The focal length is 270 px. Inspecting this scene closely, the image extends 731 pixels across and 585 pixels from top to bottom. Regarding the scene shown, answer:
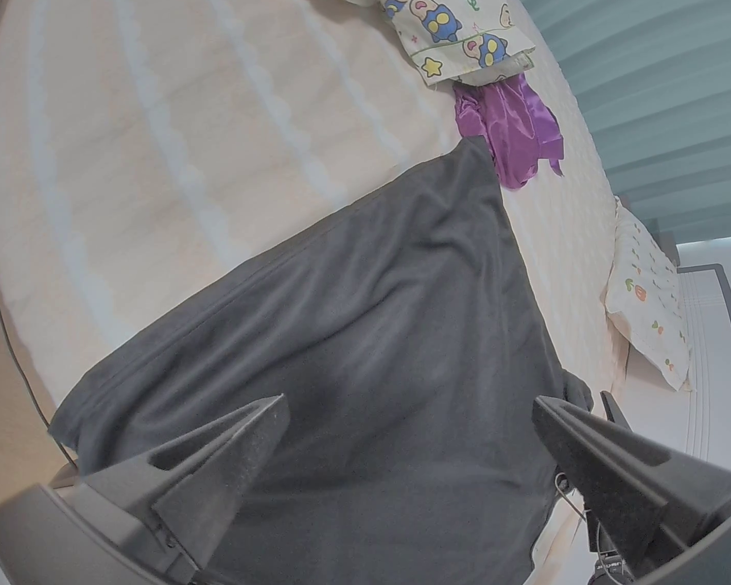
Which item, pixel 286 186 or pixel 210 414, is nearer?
pixel 210 414

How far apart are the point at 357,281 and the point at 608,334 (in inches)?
29.83

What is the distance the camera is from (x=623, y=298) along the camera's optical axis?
1.615ft

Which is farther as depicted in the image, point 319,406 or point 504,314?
point 504,314

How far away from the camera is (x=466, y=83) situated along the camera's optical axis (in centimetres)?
24.2

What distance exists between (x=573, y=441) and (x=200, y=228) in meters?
0.193

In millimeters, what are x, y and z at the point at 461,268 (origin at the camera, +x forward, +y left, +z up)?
(235, -88, 22)

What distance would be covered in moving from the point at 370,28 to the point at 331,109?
136 millimetres

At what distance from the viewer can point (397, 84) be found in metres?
0.219

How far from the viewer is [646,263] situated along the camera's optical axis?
1.938 ft

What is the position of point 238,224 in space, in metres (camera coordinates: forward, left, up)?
(0.153, 0.078, 0.040)

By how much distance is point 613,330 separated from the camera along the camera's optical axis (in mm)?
566

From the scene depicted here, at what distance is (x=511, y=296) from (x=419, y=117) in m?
0.219

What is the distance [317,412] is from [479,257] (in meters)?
0.198

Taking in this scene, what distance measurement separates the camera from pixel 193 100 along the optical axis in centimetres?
13.6

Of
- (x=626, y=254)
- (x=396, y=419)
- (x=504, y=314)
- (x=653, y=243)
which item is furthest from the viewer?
(x=653, y=243)

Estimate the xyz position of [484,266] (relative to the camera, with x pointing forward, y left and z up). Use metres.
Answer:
(0.250, -0.119, 0.026)

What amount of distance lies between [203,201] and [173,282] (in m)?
0.050

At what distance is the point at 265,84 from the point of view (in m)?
0.160

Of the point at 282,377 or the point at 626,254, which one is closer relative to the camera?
the point at 282,377

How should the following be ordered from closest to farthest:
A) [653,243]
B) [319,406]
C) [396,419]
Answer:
1. [319,406]
2. [396,419]
3. [653,243]

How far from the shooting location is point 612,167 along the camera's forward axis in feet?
3.069

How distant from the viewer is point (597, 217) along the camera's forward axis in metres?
0.556
